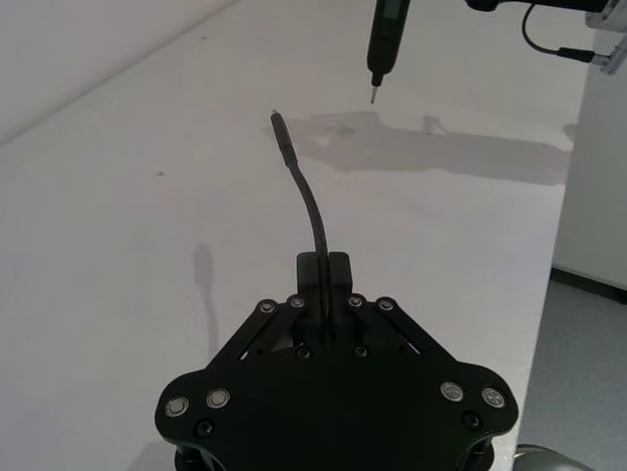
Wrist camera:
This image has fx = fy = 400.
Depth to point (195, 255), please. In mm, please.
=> Point (195, 255) sits about 309 mm away.
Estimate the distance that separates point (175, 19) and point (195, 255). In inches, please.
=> ~14.9 in
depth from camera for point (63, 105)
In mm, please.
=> Estimated at 419 mm.
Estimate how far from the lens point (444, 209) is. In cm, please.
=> I'd estimate 33.1 cm.
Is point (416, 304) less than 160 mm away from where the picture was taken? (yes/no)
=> No.
